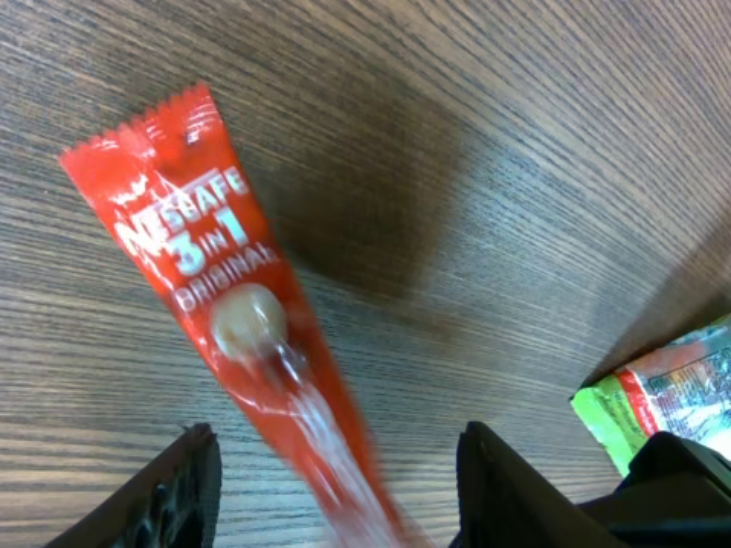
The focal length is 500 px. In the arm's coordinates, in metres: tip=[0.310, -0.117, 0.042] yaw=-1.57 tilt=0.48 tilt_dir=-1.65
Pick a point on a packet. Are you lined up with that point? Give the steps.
Packet: pixel (681, 393)
Where the gripper would land: (261, 331)
Gap right in the image ~ 0.215 m
Gap up in the image ~ -0.096 m
Image right, in the arm's axes = (cos(yaw), sin(yaw)) = (cos(-1.57), sin(-1.57)) = (0.001, -1.000)
Image up, in the arm's axes = (-sin(yaw), cos(yaw)) = (1.000, 0.001)
Move = gap right * image right + gap up * image up = 0.215 * (0.001, -1.000) + (-0.096) * (1.000, 0.001) = (-0.096, -0.215) m
New position = tip + move = (0.310, -0.117) + (-0.096, -0.215) = (0.214, -0.332) m
Length of the move = sqrt((-0.096)**2 + (-0.215)**2) = 0.235 m
Lined up (within 0.02 m)? 0.235 >= 0.02, so no
